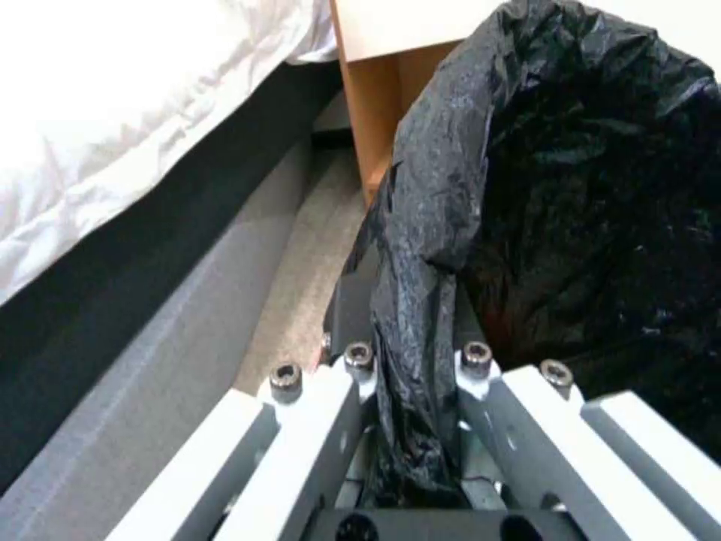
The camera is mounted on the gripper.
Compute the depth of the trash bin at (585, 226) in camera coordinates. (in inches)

7.4

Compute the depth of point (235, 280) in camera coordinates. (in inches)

25.1

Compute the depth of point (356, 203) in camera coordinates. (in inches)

37.4

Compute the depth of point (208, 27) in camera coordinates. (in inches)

18.1

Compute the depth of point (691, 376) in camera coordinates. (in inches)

7.3

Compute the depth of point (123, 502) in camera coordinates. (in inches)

16.5

